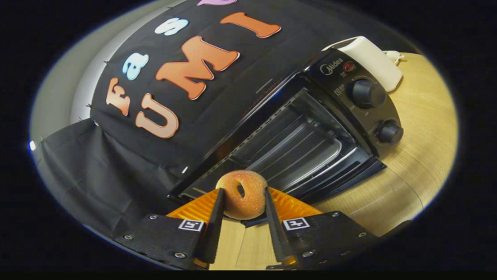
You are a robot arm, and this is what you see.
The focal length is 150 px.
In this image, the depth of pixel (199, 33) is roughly 467mm.
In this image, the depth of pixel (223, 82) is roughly 612mm.
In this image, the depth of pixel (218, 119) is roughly 721mm.
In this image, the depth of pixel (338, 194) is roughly 168mm.
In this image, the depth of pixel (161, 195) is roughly 854mm.
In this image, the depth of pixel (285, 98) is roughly 118mm.
